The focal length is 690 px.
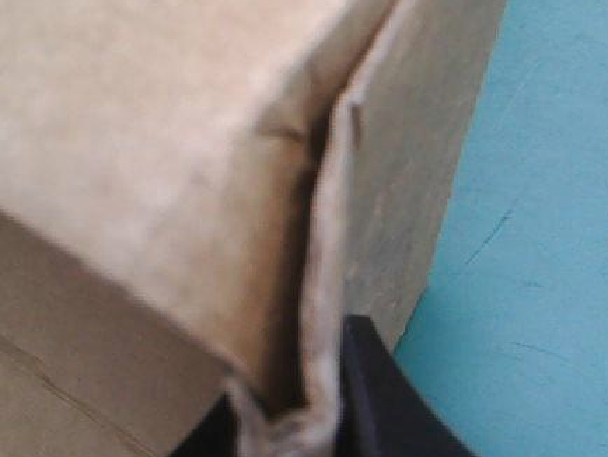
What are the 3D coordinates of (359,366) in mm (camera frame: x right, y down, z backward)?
(8, 20, -100)

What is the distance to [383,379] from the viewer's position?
97 mm

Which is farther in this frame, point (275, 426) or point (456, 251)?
point (456, 251)

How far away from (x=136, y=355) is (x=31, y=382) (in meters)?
0.039

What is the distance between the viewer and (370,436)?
8.3cm

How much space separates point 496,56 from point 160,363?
0.553ft

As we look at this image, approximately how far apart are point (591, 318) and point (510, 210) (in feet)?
0.145

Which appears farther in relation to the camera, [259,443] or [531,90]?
[531,90]

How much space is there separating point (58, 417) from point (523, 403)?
0.516 feet

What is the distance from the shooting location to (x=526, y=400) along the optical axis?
0.225 metres

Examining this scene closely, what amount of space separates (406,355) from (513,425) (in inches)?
1.55

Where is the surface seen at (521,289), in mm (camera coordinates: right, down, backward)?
(74, 20, -235)

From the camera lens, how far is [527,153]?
24.8 centimetres

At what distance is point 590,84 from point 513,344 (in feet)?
0.327

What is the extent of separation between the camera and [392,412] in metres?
0.088

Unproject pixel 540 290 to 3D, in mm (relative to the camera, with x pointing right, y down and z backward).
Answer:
(79, 21, -234)

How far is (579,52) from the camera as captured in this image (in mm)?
256

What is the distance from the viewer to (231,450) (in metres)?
0.080

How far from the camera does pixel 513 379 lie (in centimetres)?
22.8

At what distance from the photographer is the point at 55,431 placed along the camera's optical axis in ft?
0.810
